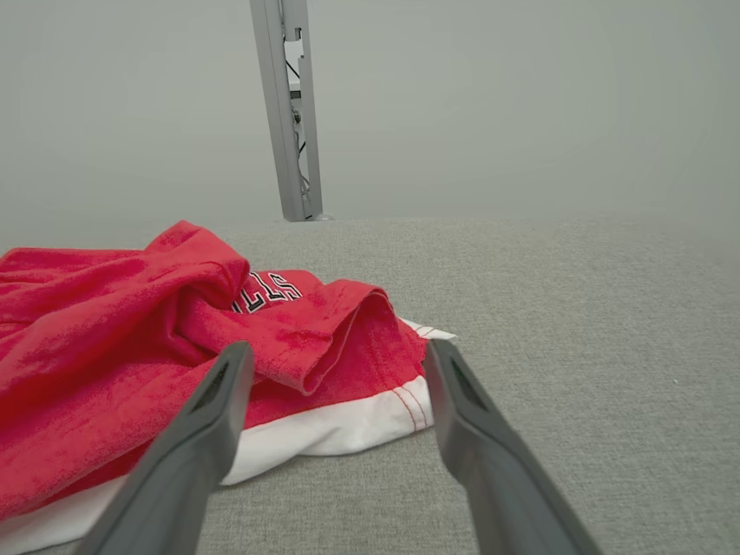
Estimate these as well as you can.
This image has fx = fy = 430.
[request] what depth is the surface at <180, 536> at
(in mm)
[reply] 60mm
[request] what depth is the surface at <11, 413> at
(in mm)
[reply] 147mm
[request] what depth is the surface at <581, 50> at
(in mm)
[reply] 607mm
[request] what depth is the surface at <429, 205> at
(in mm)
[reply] 727mm
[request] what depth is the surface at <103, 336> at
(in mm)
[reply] 165mm
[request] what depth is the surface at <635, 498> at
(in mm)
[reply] 175mm
